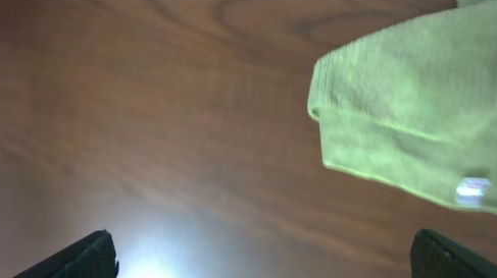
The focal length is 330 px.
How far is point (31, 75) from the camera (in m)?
0.43
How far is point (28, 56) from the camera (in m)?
0.43
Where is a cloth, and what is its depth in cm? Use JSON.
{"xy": [423, 105], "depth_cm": 34.7}
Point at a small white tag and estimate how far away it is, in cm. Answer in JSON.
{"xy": [473, 186], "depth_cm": 34.1}
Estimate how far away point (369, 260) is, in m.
0.36
